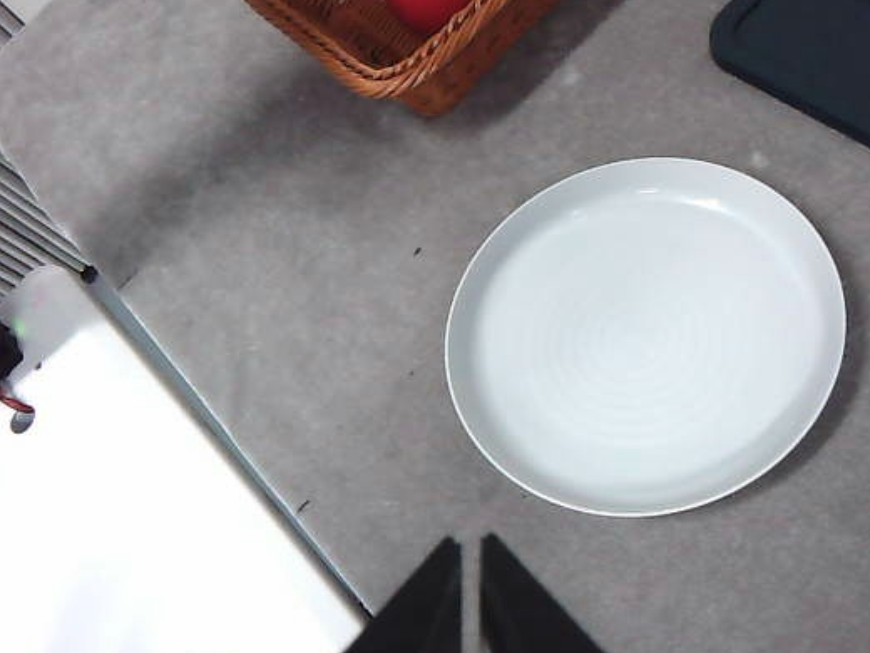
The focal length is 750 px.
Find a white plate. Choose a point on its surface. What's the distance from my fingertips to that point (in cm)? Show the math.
Where the fingertips would meet: pixel (472, 560), depth: about 12.3 cm
White plate: pixel (644, 327), depth: about 37.0 cm
Forward = object depth - fingertip depth = 37.0 - 12.3 = 24.7 cm
Right of the fingertips: about 8.6 cm
Down from the fingertips: about -5.5 cm
Distance = sqrt(forward^2 + right^2 + down^2) = sqrt(24.7^2 + 8.6^2 + (-5.5)^2) = 26.7 cm
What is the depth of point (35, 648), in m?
0.429
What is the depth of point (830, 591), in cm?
30.5
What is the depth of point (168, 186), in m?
0.536
